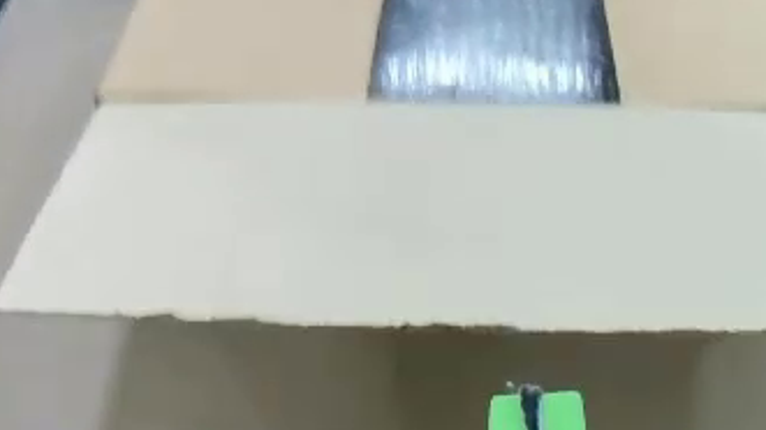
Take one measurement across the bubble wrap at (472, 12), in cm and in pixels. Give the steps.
True span ≈ 10.4 cm
Edge pixels: (382, 10), (604, 15)
Span in the image = sqrt((604 - 382)^2 + (15 - 10)^2) = 222 px
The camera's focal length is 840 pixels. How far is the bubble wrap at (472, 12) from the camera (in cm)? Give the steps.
Depth = focal length * true span / span in the image = 840 * 10.4 / 222 = 39.4 cm
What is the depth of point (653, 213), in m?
0.29
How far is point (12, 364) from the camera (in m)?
0.38
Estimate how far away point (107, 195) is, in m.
0.30
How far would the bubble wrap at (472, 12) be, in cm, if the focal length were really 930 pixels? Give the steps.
Depth = focal length * true span / span in the image = 930 * 10.4 / 222 = 43.6 cm
